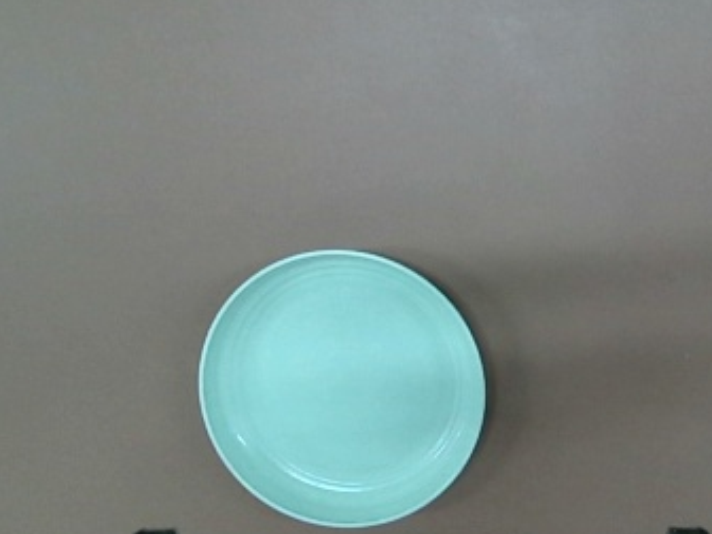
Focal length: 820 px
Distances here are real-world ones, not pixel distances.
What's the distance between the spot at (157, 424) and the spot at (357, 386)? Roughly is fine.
Looks like 15 centimeters.
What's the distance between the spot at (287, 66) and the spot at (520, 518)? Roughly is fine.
Looks like 36 centimeters.
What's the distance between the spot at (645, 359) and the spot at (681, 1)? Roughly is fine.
Looks like 24 centimeters.
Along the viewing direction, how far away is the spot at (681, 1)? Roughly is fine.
The camera is 51 centimeters from the spot at (681, 1).
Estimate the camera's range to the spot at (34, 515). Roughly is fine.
67 centimeters or so.
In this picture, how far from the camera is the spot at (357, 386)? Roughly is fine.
The camera is 59 centimeters from the spot at (357, 386).
